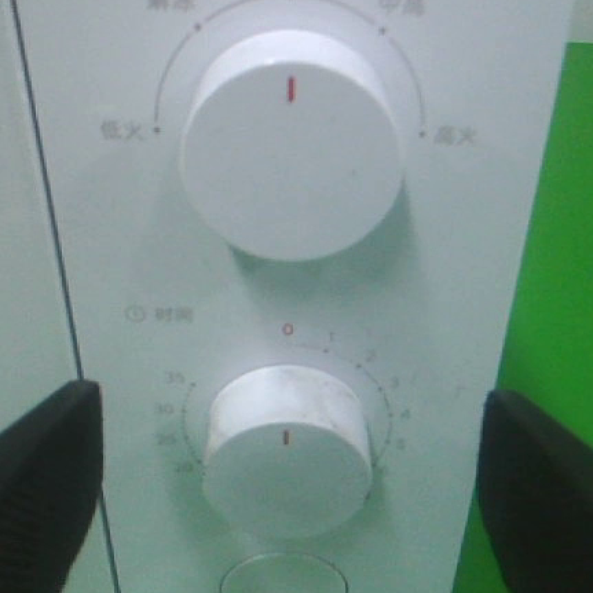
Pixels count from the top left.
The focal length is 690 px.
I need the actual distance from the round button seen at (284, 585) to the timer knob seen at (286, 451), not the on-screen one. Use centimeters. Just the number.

7.0

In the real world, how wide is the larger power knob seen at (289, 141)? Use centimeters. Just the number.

3.4

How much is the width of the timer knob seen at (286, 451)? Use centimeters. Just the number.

3.5

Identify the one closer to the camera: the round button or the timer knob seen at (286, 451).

timer knob

